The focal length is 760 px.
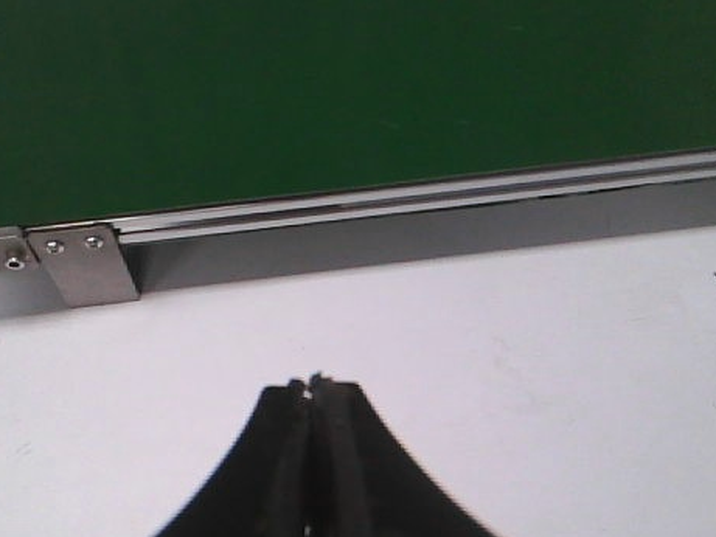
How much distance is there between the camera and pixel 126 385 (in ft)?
1.123

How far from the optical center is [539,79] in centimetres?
35.0

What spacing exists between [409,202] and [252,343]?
0.100 metres

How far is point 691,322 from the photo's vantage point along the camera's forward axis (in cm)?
37.7

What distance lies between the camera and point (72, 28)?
0.348 meters

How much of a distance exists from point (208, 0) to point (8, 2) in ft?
0.311

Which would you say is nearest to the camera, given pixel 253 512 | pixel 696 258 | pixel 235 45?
pixel 253 512

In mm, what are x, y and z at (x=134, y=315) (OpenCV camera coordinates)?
(-107, 23, 359)

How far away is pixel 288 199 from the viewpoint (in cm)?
31.4

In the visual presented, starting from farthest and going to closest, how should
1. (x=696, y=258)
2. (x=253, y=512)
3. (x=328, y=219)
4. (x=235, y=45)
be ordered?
(x=696, y=258), (x=235, y=45), (x=328, y=219), (x=253, y=512)

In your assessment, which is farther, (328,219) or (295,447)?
(328,219)

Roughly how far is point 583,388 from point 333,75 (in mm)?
183

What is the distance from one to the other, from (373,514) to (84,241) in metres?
0.258

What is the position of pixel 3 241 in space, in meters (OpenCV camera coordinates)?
(-0.141, -0.011, 0.295)

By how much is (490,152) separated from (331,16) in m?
0.104

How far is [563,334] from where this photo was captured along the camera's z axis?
37.0 centimetres

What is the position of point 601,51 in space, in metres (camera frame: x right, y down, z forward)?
(0.111, -0.099, 0.359)

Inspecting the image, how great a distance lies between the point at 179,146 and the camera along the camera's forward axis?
1.055ft

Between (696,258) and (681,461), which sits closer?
(681,461)

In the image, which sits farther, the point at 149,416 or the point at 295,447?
the point at 149,416

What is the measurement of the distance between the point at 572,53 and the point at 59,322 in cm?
27.0

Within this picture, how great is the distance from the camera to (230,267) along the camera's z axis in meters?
0.374

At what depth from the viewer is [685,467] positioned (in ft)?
1.128
